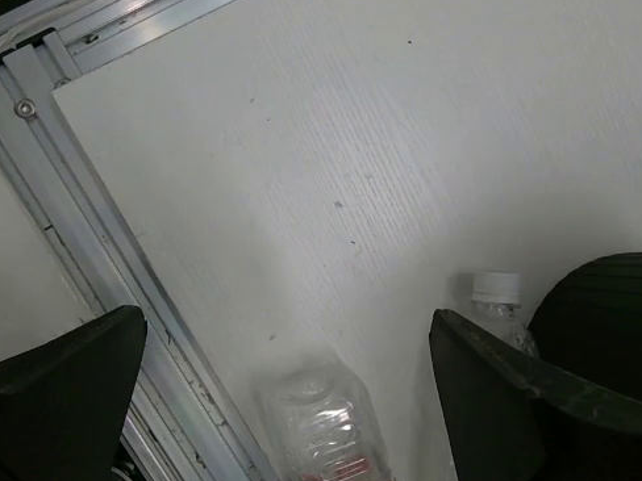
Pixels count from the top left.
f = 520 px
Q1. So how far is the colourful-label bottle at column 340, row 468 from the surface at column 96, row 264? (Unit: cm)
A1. About 20.6 cm, straight-line.

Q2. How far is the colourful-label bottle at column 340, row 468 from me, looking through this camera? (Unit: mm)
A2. Roughly 312 mm.

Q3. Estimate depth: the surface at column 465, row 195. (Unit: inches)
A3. 15.1 in.

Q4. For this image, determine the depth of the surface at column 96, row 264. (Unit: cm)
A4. Around 34.0 cm.

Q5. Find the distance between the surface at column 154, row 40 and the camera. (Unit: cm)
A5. 34.1 cm from the camera.

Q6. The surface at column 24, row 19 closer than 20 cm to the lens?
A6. No

